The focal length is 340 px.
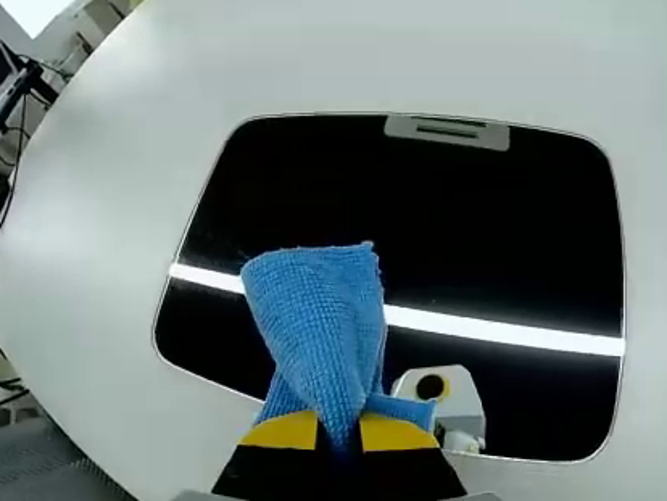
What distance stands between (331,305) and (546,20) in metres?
0.28

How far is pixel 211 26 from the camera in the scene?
12.00 inches

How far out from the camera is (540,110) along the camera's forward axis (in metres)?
0.16

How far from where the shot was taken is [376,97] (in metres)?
0.19

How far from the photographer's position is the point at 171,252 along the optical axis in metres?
0.19

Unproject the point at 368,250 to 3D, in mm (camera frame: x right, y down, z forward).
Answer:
(14, 0, 138)

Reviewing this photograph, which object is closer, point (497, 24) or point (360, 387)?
point (360, 387)

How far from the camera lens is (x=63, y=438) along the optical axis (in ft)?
0.52

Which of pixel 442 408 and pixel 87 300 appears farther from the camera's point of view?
pixel 87 300

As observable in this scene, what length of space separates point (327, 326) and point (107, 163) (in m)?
0.27

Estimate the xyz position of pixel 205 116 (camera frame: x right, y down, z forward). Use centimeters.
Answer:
(-9.6, -10.2, 23.0)

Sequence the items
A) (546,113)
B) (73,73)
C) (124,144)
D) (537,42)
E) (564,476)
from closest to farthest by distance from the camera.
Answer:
(564,476) < (546,113) < (537,42) < (124,144) < (73,73)

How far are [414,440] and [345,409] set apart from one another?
0.02 metres

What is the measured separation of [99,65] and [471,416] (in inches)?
29.22

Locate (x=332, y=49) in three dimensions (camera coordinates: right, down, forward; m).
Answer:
(0.001, -0.151, 0.222)

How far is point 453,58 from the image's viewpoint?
7.44 inches

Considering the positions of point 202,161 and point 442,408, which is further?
point 202,161

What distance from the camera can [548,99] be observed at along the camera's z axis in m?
0.16

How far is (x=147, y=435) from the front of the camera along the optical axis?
0.482 ft

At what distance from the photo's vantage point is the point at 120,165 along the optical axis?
9.59 inches

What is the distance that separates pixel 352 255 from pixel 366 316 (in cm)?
2.6

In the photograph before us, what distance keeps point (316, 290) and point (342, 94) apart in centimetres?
14.1

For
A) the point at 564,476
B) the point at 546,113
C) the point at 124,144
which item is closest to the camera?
the point at 564,476
